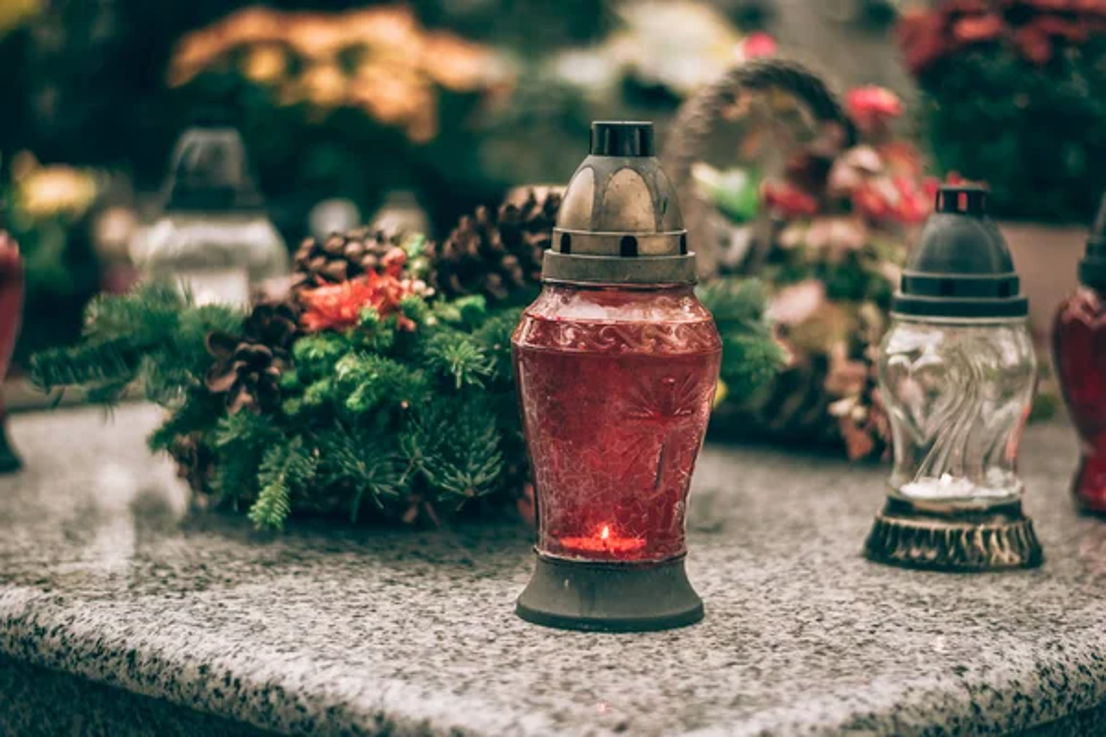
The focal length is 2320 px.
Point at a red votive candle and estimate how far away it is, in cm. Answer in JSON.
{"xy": [614, 397], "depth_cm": 106.7}
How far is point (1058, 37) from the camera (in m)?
1.714
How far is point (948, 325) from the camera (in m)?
1.226
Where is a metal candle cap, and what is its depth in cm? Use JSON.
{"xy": [620, 216], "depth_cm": 106.5}
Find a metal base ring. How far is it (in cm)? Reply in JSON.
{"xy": [609, 596], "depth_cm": 109.4}
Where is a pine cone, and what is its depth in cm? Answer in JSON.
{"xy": [496, 249], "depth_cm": 130.5}
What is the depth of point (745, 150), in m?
1.708
